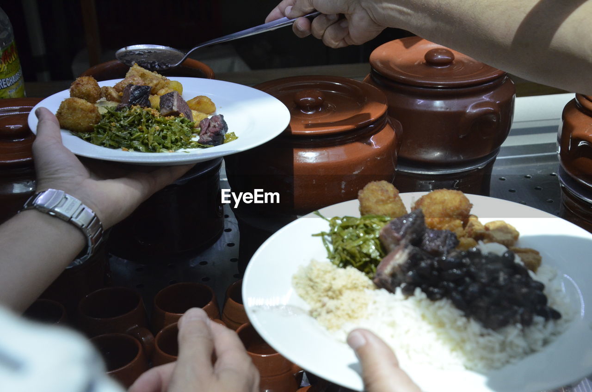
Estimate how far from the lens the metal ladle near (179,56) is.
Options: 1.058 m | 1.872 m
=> 1.058 m
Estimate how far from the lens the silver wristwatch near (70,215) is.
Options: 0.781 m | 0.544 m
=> 0.781 m
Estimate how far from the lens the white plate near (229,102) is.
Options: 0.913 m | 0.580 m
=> 0.913 m
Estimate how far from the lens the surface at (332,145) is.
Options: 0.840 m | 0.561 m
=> 0.840 m
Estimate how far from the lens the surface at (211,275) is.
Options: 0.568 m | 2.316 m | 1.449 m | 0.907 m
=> 0.907 m
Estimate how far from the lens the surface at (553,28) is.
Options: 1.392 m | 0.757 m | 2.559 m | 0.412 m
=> 0.757 m
